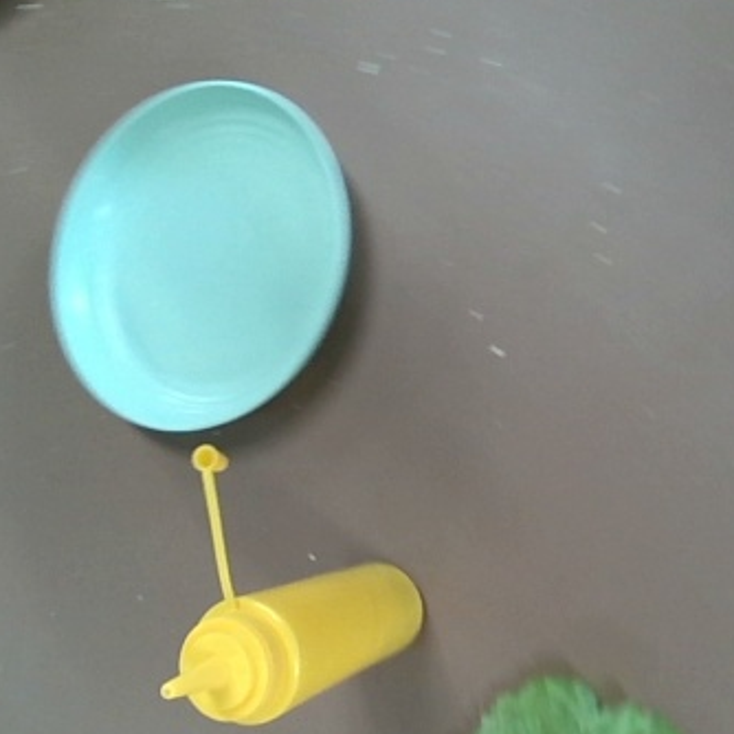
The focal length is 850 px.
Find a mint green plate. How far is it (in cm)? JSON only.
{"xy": [201, 249], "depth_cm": 49.9}
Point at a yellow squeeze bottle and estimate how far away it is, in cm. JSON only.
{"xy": [273, 647], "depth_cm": 30.5}
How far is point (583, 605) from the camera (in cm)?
40.5
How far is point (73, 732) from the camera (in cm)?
52.1
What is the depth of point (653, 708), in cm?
39.0
